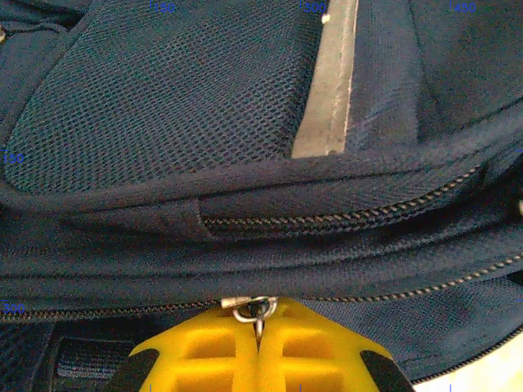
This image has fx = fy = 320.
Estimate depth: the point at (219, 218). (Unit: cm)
7.5
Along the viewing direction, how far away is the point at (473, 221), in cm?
7.3
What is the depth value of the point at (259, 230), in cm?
7.6
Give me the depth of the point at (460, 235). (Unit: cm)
7.3
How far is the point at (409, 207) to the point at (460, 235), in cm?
1.4
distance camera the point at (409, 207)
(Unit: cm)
7.1
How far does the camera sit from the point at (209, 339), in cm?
7.2
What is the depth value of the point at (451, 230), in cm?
7.3
